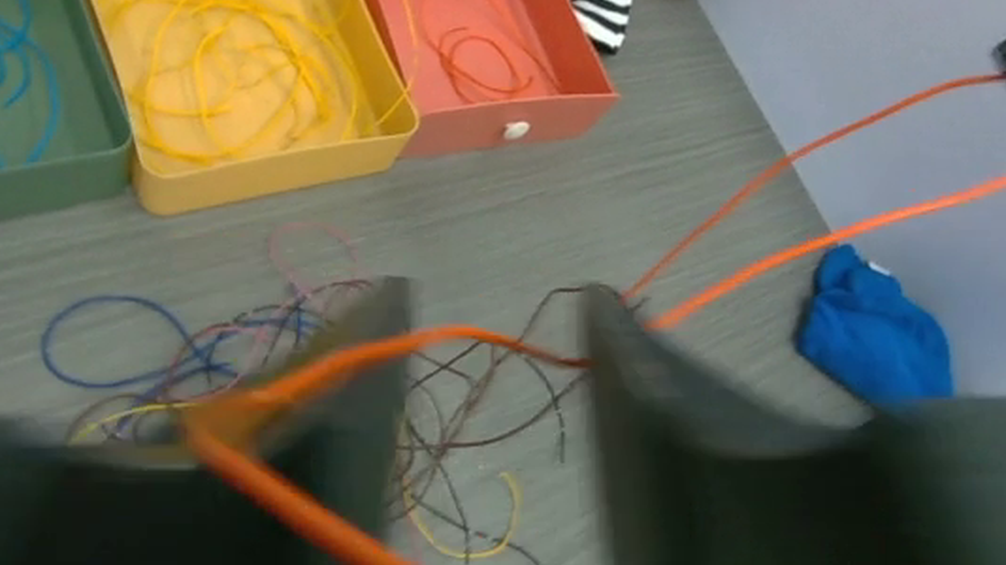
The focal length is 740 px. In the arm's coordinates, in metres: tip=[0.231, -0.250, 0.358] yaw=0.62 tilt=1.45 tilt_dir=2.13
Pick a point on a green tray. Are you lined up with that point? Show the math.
Green tray: at (83, 164)
Going straight down, the gripper lands at: (238, 535)
Offset right in the picture ≈ -0.124 m
Offset up in the picture ≈ 0.177 m
Picture right, in the arm's axes = (cos(yaw), sin(yaw)) = (cos(0.62), sin(0.62)) = (0.814, 0.581)
Picture up, in the arm's axes = (-sin(yaw), cos(yaw)) = (-0.581, 0.814)
Move = offset right × picture right + offset up × picture up = -0.124 × (0.814, 0.581) + 0.177 × (-0.581, 0.814) = (-0.204, 0.072) m
Goal = tip + move = (0.231, -0.250) + (-0.204, 0.072) = (0.027, -0.178) m
Length of the move = √((-0.204)² + 0.072²) = 0.216 m
Lined up (within 0.02 m)? 0.216 ≥ 0.02, so no
